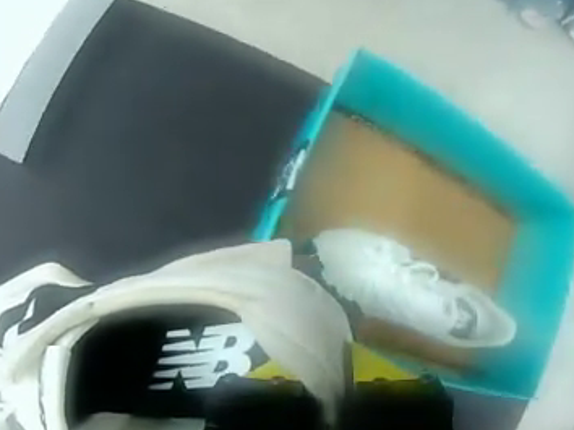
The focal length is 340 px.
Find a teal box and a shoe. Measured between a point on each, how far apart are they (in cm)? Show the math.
Teal box: pixel (372, 90), depth ≈ 38.2 cm
Shoe: pixel (401, 289), depth ≈ 37.0 cm
Offset in the image plane ≈ 23.1 cm
Depth offset = 38.2 - 37.0 = 1.2 cm
Straight-line distance = √(offset in the image plane² + depth offset²) = √(23.1² + 1.2²) = 23.1 cm
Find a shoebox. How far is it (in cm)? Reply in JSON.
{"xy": [389, 159], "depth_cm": 47.9}
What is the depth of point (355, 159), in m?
0.46
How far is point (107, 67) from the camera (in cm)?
37.1
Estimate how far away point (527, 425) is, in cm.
155.1
